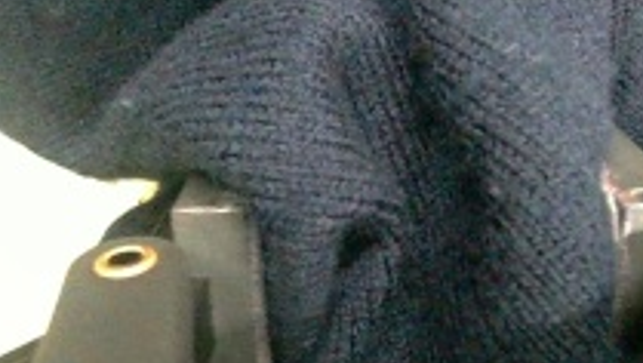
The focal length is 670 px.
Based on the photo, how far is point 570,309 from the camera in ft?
0.25

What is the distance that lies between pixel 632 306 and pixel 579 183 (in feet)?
0.06

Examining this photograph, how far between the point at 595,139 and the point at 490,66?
0.02 meters

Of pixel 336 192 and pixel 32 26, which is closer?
pixel 336 192

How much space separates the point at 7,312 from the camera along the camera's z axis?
123 mm

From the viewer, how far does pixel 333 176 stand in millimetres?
84

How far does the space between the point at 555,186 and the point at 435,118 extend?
0.67 inches

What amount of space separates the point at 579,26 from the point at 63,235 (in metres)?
0.10

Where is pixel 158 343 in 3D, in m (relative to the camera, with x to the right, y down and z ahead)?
(-0.015, 0.015, 0.064)

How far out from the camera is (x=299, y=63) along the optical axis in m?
0.09

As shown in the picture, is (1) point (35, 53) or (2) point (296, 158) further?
(1) point (35, 53)

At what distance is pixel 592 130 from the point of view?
0.274ft

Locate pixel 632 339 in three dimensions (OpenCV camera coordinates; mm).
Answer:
(39, 20, 81)

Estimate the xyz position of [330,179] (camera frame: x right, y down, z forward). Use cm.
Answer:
(0.1, 0.0, 8.4)

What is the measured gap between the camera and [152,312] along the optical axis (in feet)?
0.22

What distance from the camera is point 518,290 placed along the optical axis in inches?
3.01

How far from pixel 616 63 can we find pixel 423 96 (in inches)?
1.41

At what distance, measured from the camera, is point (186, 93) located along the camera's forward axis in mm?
90

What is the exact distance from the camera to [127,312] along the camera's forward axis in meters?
0.07

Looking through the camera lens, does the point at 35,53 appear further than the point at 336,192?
Yes
